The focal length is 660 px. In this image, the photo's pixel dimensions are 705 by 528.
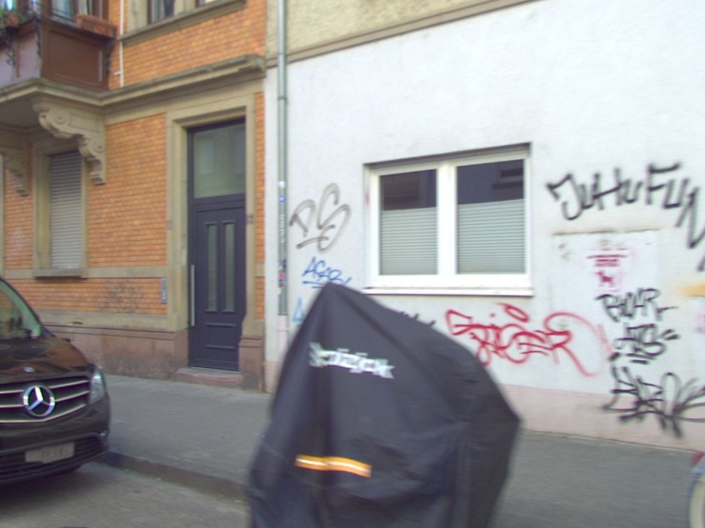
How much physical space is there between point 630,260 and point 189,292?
559 centimetres

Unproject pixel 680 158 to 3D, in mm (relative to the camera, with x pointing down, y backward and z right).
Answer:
(-823, -5422, 2603)

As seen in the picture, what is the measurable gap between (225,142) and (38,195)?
351cm

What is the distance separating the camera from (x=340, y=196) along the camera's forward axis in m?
7.30

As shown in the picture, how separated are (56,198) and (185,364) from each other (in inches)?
157

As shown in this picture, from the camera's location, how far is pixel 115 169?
9477mm

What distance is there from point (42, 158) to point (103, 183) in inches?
73.9

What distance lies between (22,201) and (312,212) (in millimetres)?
6188

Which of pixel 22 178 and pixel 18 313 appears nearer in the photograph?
pixel 18 313

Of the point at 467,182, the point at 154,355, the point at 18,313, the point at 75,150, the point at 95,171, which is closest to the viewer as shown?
the point at 18,313

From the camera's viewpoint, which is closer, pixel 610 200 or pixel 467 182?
pixel 610 200

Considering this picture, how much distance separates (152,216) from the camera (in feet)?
29.7

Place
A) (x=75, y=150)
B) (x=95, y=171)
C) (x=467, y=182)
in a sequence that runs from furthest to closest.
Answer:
(x=467, y=182)
(x=75, y=150)
(x=95, y=171)

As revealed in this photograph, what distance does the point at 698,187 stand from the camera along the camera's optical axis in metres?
5.40

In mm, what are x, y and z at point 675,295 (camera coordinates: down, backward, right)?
(246, -5460, 2593)

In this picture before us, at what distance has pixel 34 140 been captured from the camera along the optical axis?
10655 mm

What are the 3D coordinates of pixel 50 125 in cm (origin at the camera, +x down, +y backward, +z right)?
(-188, -904, -421)

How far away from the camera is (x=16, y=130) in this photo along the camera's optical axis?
10709mm

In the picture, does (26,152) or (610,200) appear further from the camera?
(26,152)

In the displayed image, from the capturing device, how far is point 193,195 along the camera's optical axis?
8.92 meters

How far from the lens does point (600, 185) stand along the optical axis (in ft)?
18.9

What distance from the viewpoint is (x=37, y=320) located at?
5.40 meters

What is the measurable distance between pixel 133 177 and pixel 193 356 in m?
2.64
